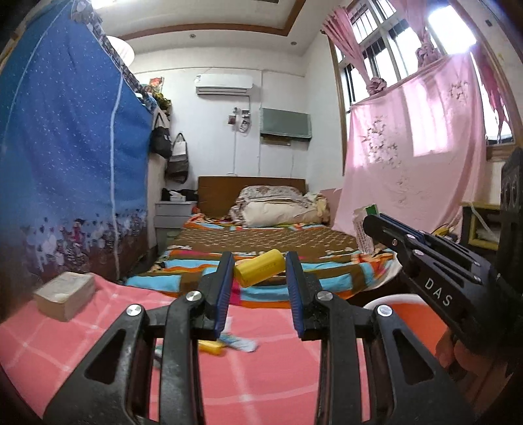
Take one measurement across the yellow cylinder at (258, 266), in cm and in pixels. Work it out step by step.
Real span ≈ 1.5 cm
Edge pixels: (255, 256), (263, 280)
Apparent span = √((263 − 255)² + (280 − 256)²) = 25 px
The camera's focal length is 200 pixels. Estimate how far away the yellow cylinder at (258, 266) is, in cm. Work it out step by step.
Distance from the camera = focal length × real span / apparent span = 200 × 1.5 / 25 = 12.0 cm
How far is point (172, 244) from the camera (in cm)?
109.8
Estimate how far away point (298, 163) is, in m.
2.71
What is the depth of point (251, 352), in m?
0.21
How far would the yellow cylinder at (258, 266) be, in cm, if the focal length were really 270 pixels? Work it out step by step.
Distance from the camera = focal length × real span / apparent span = 270 × 1.5 / 25 = 16.2 cm
